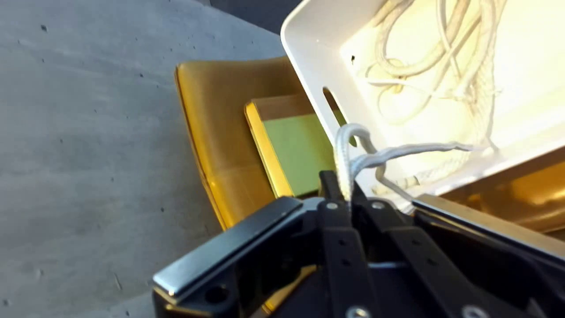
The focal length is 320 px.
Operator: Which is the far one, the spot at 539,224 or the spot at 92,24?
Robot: spot at 92,24
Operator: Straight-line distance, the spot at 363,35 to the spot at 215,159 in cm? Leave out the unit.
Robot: 33.7
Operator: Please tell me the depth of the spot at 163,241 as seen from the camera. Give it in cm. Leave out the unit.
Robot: 46.0
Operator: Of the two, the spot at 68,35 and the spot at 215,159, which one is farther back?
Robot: spot at 68,35
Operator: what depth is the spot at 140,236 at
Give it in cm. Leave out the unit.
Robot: 44.0
